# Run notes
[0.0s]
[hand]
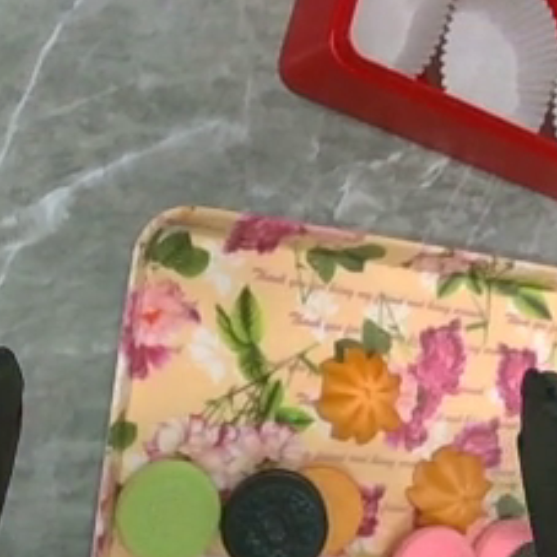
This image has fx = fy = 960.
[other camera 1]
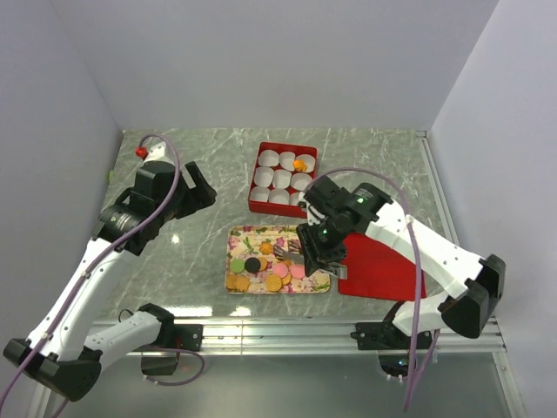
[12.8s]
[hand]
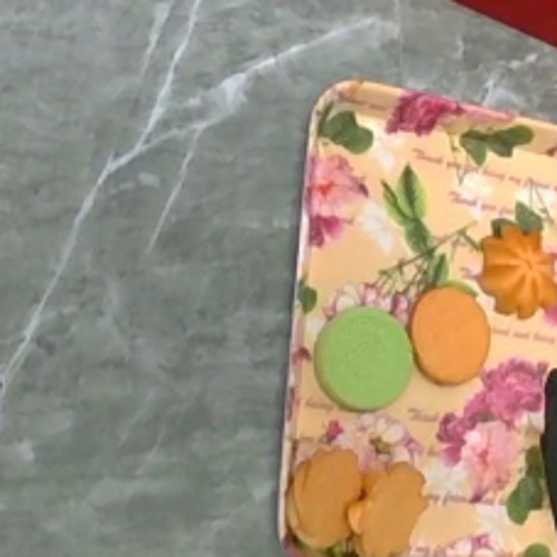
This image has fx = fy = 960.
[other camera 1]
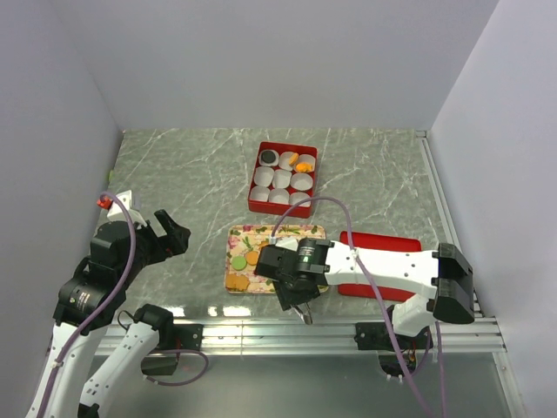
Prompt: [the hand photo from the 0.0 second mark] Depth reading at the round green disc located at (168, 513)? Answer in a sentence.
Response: Its depth is about 39.6 centimetres.

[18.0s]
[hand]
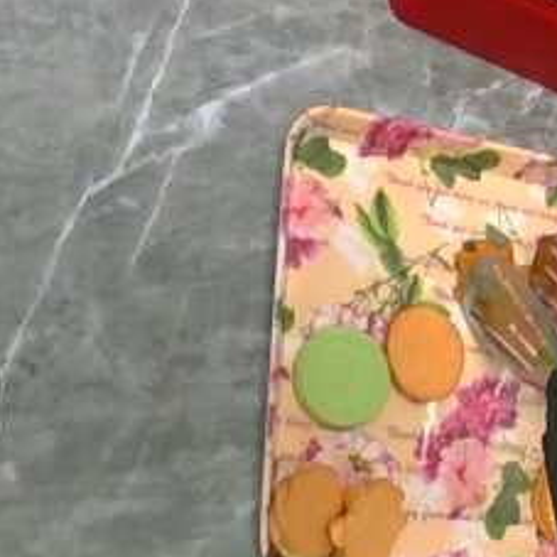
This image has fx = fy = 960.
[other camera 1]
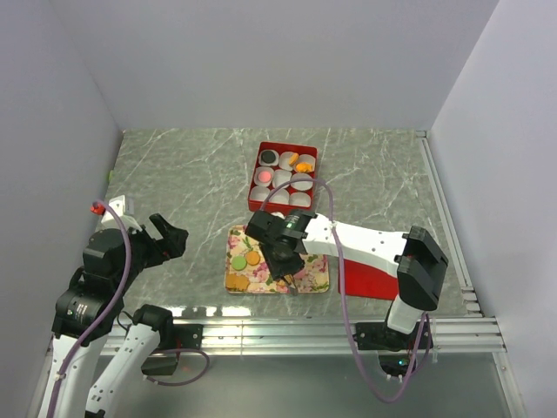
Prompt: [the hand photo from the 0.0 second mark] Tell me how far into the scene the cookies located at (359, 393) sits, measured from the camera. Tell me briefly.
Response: 42.9 centimetres or so.

